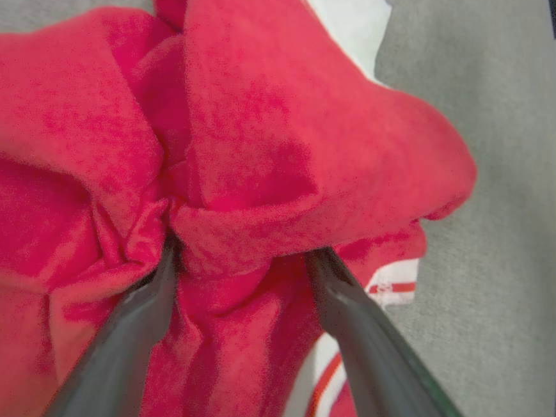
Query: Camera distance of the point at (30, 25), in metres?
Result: 0.109 metres.
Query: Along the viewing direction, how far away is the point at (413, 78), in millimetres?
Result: 164 millimetres.
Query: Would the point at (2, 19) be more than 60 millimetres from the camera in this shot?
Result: Yes.
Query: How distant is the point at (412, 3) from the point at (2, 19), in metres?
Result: 0.193 metres.
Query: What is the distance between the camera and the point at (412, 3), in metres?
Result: 0.170 metres.
